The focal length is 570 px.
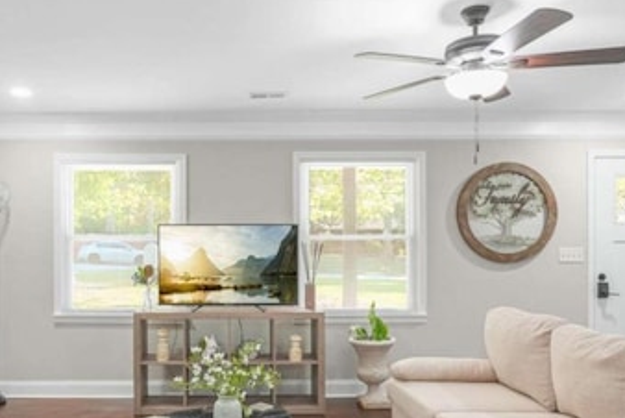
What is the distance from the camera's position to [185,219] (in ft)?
15.8

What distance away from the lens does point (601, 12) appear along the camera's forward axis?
3085mm

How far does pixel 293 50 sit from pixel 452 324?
2.92 metres

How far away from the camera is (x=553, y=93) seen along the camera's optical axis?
4628mm

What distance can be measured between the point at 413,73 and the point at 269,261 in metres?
1.80

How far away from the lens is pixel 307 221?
5.07 meters

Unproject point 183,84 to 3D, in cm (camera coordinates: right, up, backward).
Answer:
(-92, 87, -400)

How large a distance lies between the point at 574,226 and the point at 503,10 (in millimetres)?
2995

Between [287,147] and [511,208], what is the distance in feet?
6.67

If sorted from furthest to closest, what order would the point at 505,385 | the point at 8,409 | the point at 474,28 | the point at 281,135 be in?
the point at 281,135, the point at 8,409, the point at 505,385, the point at 474,28

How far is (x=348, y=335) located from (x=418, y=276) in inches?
31.7

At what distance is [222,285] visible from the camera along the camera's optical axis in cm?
457

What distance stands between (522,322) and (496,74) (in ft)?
4.69

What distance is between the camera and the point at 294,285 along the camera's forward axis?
4.65 metres

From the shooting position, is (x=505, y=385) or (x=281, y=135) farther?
(x=281, y=135)

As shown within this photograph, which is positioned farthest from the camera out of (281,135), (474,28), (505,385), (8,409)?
(281,135)

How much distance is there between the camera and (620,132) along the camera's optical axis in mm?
5465

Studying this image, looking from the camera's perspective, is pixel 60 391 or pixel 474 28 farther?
pixel 60 391

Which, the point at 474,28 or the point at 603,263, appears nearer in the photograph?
the point at 474,28

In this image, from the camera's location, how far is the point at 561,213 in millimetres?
5356

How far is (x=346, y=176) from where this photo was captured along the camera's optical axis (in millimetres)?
5190

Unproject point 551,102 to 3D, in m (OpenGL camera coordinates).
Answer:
(1.87, 0.82, -4.92)

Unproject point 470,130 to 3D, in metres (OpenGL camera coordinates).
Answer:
(1.33, 0.66, -5.24)
